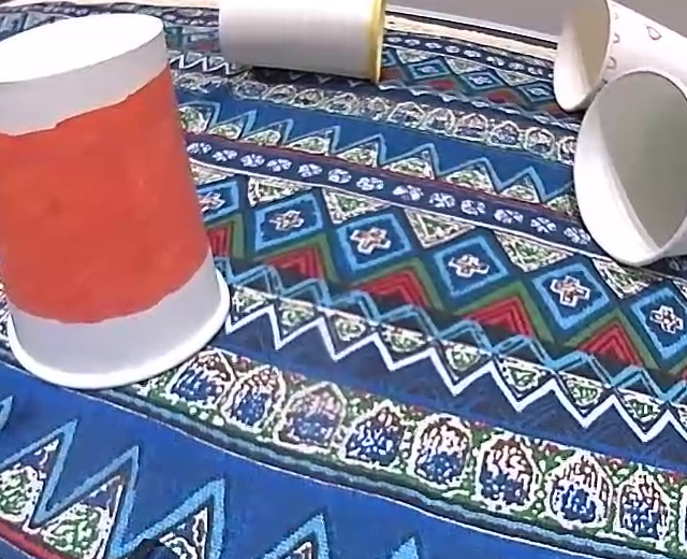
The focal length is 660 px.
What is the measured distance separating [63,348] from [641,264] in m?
0.208

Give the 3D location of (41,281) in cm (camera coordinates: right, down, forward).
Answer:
(-8.2, -0.2, 16.6)

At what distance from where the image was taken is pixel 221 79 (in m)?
0.385

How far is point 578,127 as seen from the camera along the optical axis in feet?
1.143

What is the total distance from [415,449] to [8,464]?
112mm

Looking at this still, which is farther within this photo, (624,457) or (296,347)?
(296,347)

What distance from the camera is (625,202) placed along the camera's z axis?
0.849 ft

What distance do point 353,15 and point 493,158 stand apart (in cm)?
11.1

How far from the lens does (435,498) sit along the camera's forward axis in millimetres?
155

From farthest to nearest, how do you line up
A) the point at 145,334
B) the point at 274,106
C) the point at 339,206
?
the point at 274,106
the point at 339,206
the point at 145,334

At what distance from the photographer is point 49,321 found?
0.172 m

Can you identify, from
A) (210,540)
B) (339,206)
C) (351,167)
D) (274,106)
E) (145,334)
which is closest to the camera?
(210,540)

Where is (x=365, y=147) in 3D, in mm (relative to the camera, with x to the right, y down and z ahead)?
(10, -63, 312)

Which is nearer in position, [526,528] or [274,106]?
[526,528]

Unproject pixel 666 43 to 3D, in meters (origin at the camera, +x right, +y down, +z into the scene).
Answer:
(0.178, -0.141, 0.330)

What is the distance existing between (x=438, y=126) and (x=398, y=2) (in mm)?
948

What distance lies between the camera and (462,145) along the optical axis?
31.7cm

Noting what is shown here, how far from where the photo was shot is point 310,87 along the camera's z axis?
0.373 metres

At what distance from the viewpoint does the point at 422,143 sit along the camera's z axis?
317mm

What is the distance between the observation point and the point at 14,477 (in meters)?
0.155

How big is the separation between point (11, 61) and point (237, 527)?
0.128 m

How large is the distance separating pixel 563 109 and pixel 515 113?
0.035 meters

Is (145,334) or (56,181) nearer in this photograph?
(56,181)
